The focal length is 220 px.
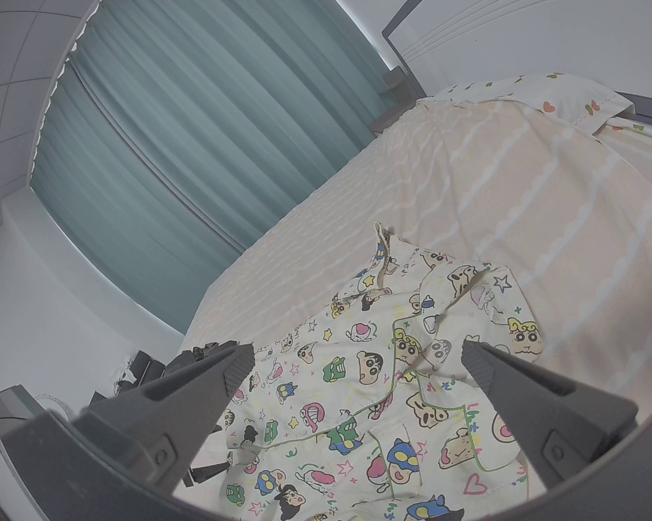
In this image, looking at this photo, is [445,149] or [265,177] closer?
[445,149]

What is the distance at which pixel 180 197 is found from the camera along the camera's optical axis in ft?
5.144

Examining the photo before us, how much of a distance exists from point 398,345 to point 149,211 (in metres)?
2.125

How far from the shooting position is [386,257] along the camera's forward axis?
0.403 meters

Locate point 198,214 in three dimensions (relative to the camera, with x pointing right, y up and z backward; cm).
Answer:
(-102.9, 34.1, -165.3)

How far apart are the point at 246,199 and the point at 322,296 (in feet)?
4.499

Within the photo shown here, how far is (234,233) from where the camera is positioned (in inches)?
70.13

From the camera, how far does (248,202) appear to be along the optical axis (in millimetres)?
1640

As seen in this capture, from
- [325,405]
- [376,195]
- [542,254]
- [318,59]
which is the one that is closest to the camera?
[542,254]

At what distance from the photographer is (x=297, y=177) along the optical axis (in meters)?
1.536

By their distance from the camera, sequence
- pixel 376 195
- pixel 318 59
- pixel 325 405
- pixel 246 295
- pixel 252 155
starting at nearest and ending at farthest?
1. pixel 325 405
2. pixel 376 195
3. pixel 246 295
4. pixel 318 59
5. pixel 252 155

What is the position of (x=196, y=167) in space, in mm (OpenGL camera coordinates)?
(-979, 657, -1457)

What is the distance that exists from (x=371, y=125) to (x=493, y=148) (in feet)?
4.339

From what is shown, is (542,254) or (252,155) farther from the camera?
(252,155)

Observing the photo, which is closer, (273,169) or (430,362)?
(430,362)

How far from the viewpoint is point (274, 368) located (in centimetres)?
45.1

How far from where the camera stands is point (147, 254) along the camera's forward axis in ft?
6.041

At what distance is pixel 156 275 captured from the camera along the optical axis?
198.6 centimetres

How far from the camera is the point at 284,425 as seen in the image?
335mm

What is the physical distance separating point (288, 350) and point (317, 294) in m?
0.142

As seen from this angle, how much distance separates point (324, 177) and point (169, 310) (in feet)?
7.324

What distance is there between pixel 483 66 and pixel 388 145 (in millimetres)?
436

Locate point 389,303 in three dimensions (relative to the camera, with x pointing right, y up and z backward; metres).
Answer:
(0.098, -0.067, -0.336)
